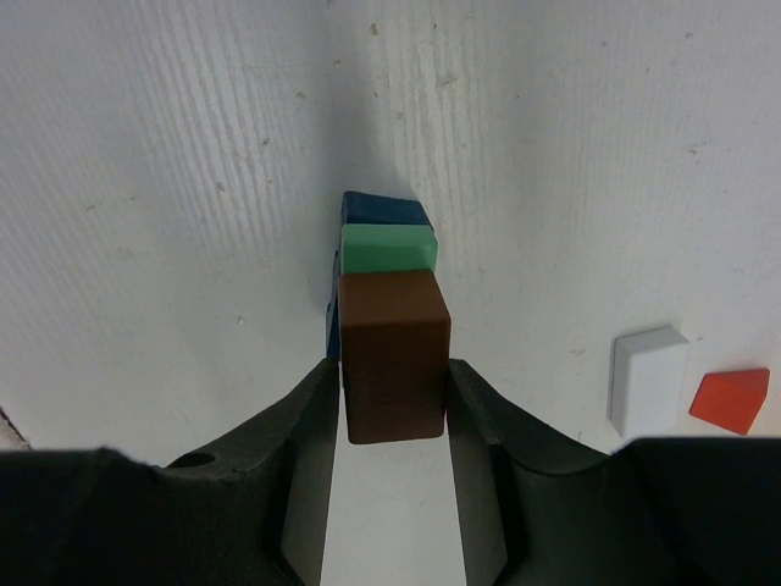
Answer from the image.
Which direction, left or right, aligns the end effector with the red triangular block at pixel (730, 397)?
Answer:
Right.
Between the blue block at pixel (361, 208) and the white block at pixel (649, 359), which lies closer to the gripper fingers?
Answer:
The blue block.
What's the forward offset of the red triangular block at pixel (730, 397) from the fingertips along the tool axis?
Answer:
About 4.0 cm.
What is the remaining forward travel for the fingers to reach the green block at pixel (372, 249)?
Answer:
About 2.4 cm.
